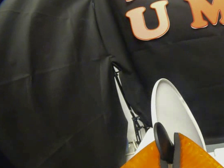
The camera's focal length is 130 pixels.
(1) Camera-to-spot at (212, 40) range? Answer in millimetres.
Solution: about 651 millimeters
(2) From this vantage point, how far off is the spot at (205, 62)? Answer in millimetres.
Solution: about 724 millimeters
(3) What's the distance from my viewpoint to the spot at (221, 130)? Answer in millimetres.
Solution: about 807 millimeters
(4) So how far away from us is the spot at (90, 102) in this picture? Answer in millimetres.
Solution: about 938 millimeters
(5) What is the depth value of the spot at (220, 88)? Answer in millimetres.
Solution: about 716 millimeters
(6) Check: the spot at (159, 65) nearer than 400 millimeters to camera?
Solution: no
